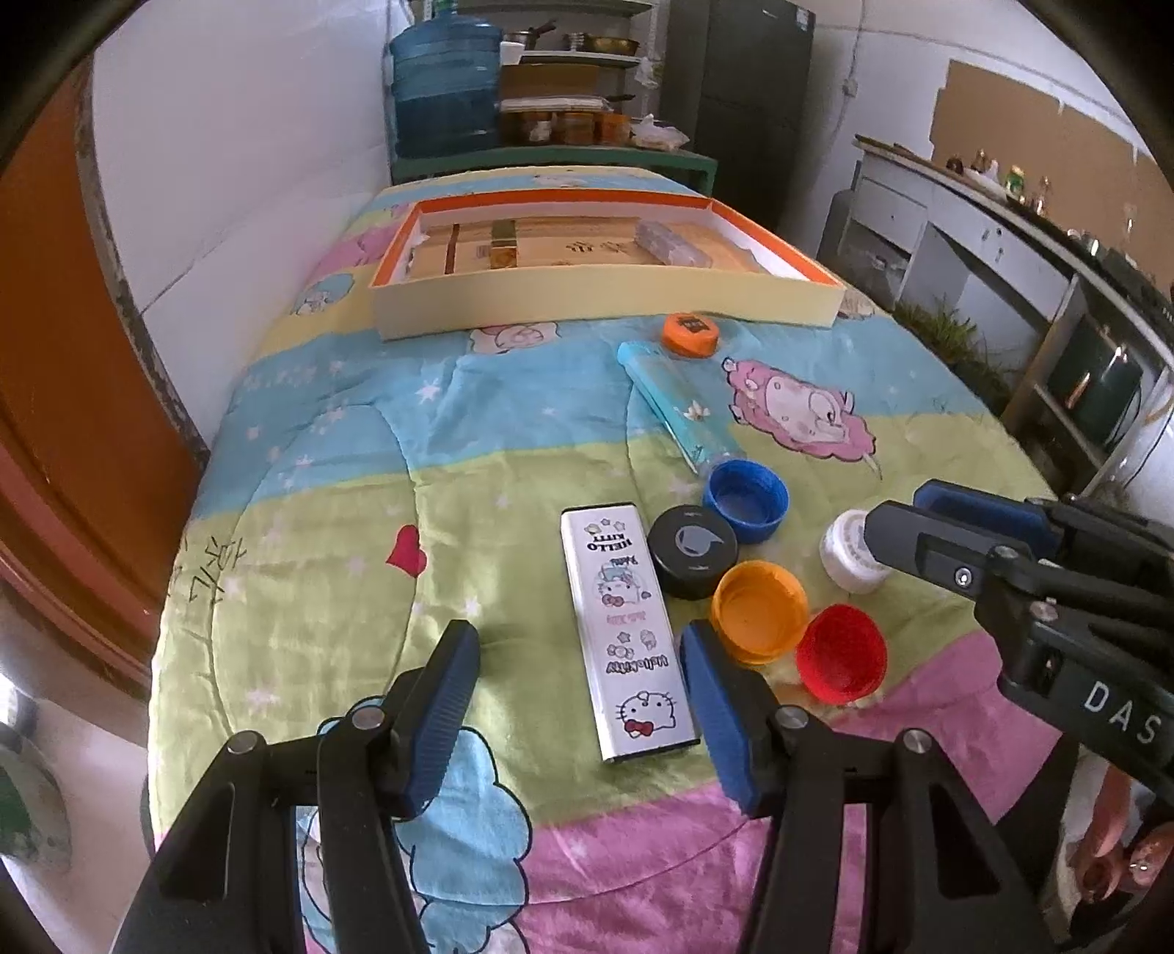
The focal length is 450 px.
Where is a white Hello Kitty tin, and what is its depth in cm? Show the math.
Location: (624, 624)
Endpoints: (579, 637), (669, 619)
Size in the image = √((669 - 579)² + (637 - 619)²) = 92 px
True size ≈ 2.5 cm
Distance from the camera = focal length · true size / size in the image = 450 · 2.5 / 92 = 12.2 cm
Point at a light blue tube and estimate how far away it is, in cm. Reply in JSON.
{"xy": [676, 408], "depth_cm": 17.6}
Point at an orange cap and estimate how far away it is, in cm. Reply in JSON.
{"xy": [760, 610], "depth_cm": 13.0}
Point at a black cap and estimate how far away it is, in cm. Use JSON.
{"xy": [692, 547], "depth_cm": 13.5}
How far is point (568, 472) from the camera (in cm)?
16.5
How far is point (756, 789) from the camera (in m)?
0.062
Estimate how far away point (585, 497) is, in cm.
15.9
